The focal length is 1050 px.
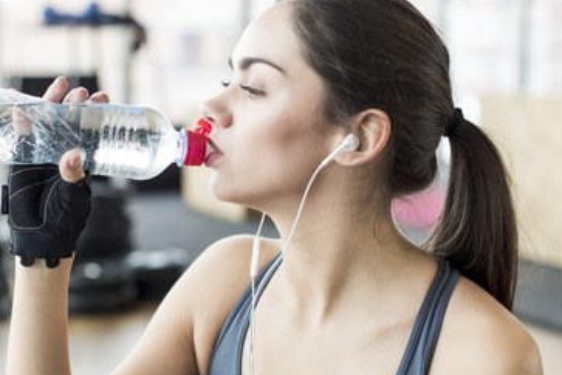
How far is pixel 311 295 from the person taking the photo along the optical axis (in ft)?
3.99

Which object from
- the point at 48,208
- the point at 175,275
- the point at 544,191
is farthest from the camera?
the point at 544,191

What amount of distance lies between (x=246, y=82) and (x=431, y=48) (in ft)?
0.67

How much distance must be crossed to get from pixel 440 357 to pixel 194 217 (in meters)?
5.35

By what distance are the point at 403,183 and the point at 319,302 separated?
17cm

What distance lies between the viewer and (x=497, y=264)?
1.21m

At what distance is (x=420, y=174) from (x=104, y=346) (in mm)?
2205

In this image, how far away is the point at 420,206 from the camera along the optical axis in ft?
4.70

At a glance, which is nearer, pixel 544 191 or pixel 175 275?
pixel 175 275

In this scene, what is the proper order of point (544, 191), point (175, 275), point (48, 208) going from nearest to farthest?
point (48, 208) → point (175, 275) → point (544, 191)

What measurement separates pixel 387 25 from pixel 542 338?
2.47 m

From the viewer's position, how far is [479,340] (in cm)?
105

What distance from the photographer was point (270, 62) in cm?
113

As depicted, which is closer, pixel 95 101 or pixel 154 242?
pixel 95 101

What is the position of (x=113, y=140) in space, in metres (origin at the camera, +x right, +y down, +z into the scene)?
(-0.21, -0.06, 1.29)

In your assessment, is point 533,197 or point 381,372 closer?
point 381,372

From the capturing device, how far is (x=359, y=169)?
1.18 meters

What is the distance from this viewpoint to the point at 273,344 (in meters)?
1.21

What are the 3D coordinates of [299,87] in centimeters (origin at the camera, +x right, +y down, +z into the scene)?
(2, -11, 112)

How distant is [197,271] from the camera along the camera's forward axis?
1.28 metres

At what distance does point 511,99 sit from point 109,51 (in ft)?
10.9

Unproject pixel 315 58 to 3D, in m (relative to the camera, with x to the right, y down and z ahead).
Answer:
(0.04, -0.14, 1.12)

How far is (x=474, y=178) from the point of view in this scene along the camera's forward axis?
1210 mm
